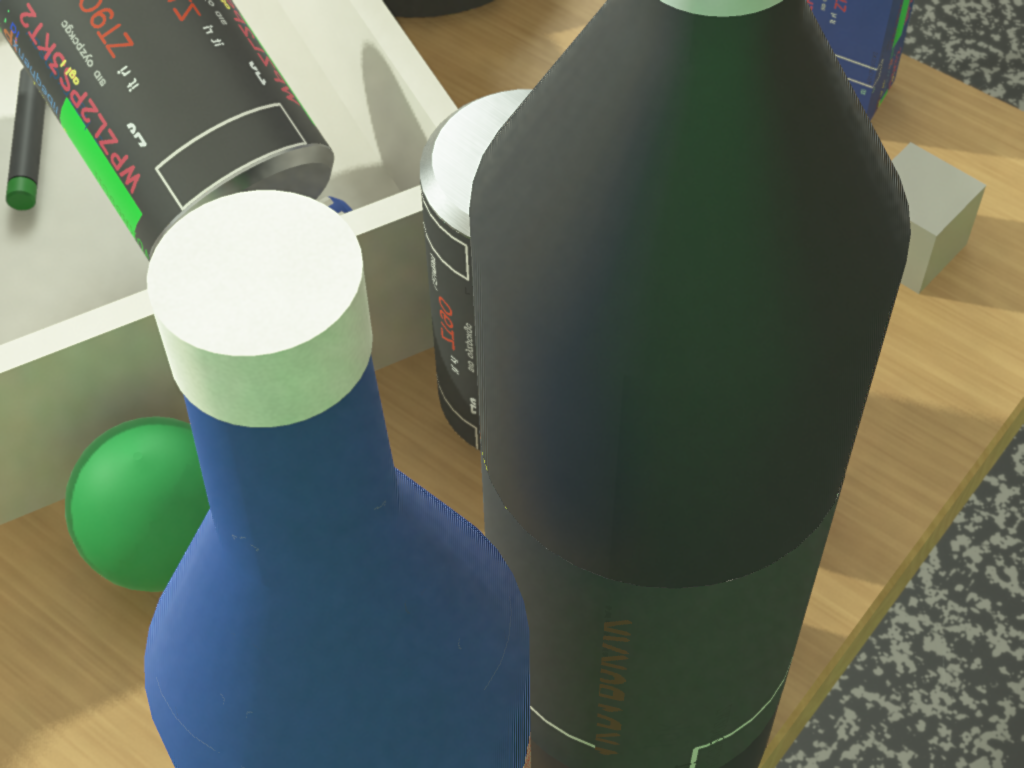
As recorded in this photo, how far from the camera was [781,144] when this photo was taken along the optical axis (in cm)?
27.8

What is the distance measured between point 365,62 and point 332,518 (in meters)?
0.384

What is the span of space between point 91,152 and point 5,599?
0.500ft

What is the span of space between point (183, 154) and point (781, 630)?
0.252m

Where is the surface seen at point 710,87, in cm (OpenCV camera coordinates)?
(3.4, -5.0, 27.1)

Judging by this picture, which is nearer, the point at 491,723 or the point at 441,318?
the point at 491,723

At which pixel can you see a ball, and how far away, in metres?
(137, 501), 0.494 metres

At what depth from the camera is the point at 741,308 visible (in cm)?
29.0

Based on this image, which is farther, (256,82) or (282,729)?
(256,82)

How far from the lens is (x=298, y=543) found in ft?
0.837

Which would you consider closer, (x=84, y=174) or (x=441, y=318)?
(x=441, y=318)

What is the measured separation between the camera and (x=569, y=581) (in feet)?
1.213

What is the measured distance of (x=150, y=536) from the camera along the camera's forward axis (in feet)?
1.624

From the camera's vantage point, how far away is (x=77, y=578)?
1.767 ft

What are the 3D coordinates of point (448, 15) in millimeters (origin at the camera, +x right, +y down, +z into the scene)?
(-28, -161, 700)

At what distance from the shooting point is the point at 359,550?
264mm

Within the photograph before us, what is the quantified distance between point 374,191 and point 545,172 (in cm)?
34.7

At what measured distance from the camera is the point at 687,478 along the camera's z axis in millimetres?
322
